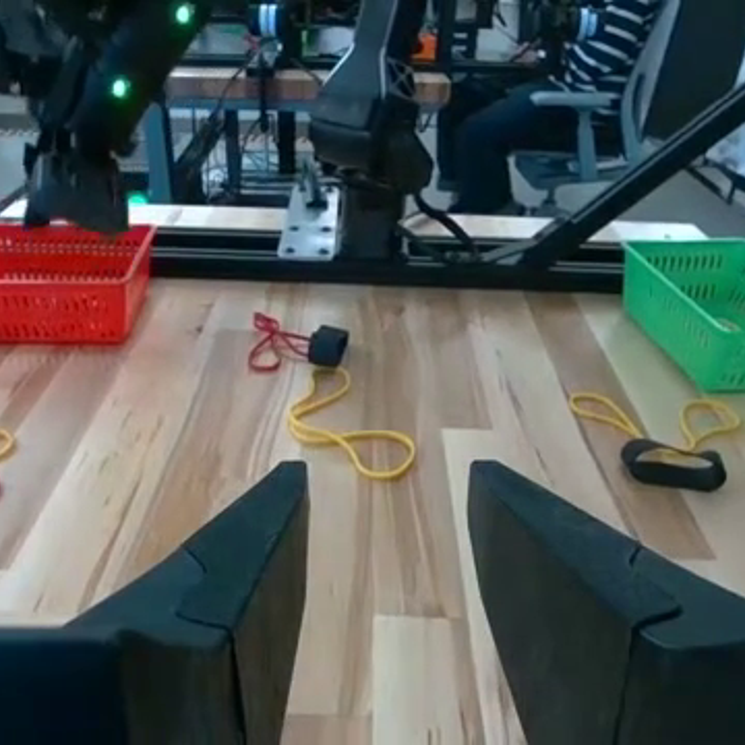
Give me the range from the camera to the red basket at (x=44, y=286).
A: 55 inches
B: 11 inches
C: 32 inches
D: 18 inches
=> D: 18 inches
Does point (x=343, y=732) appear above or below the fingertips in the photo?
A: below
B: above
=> A: below
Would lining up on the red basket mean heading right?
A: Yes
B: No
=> B: No
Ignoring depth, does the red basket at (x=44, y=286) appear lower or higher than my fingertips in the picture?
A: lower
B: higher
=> B: higher
